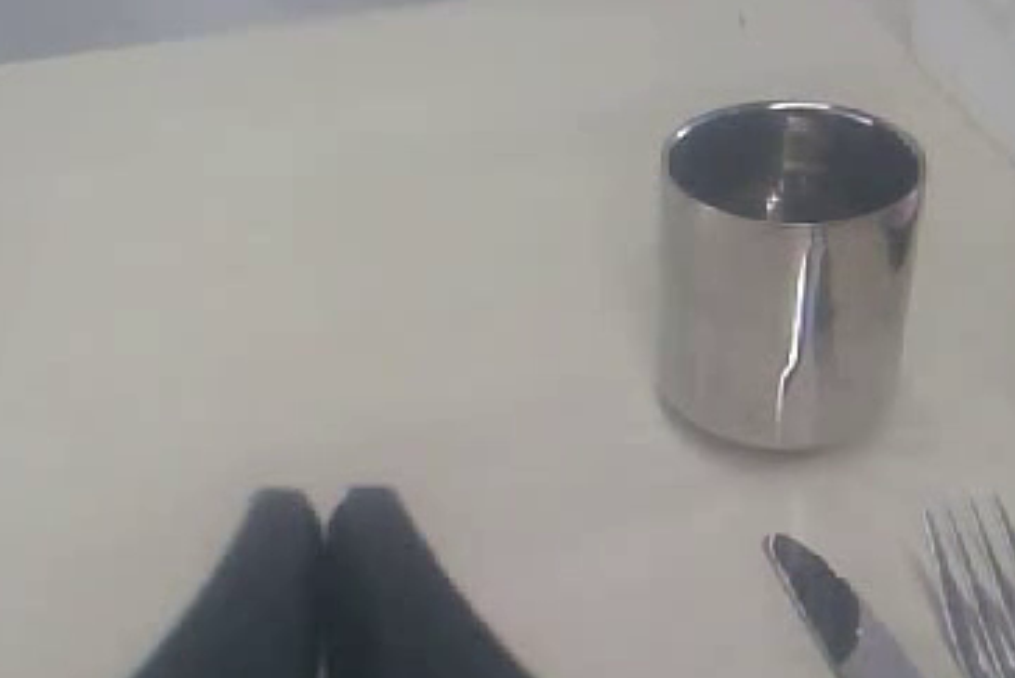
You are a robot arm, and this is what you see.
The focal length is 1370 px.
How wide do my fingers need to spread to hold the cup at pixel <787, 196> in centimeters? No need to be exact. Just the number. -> 6
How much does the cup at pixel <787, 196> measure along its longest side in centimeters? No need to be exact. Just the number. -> 9
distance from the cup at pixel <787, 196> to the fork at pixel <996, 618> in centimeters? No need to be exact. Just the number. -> 12
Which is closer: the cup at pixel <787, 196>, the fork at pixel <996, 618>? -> fork
